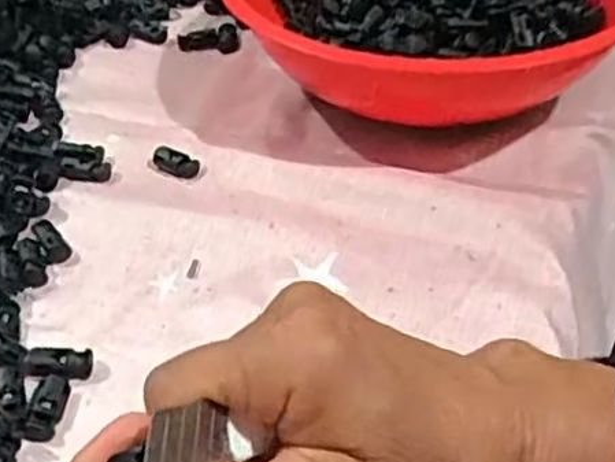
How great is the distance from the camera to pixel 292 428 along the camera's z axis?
0.234 meters

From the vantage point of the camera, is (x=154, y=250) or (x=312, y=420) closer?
(x=312, y=420)

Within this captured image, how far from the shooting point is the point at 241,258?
1.383 feet

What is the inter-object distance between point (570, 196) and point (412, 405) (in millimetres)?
245

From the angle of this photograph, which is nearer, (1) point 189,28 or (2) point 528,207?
(2) point 528,207

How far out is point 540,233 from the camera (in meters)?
0.425

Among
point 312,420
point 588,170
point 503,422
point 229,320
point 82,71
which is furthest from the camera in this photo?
point 82,71

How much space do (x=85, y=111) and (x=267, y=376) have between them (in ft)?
1.112

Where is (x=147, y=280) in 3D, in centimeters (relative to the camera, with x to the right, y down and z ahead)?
(-7.8, 2.4, 41.1)

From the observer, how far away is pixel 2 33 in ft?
1.750

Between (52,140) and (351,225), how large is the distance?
181mm

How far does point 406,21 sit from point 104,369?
0.854 feet

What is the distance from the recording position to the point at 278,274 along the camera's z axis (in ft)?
1.360

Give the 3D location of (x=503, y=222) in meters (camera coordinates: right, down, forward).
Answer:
(0.096, -0.004, 0.425)

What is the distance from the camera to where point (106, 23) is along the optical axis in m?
0.592

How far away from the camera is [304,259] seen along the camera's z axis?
422mm

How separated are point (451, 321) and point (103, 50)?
1.045ft

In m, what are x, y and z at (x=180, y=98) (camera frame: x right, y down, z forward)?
(-0.081, -0.084, 0.536)

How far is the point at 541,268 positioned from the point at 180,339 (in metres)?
0.174

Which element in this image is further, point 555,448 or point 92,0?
point 92,0

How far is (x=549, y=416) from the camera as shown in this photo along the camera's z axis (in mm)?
265

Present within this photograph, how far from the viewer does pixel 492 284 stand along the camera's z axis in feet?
1.323

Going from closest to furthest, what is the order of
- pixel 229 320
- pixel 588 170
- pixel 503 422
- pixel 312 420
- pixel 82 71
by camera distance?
1. pixel 312 420
2. pixel 503 422
3. pixel 229 320
4. pixel 588 170
5. pixel 82 71
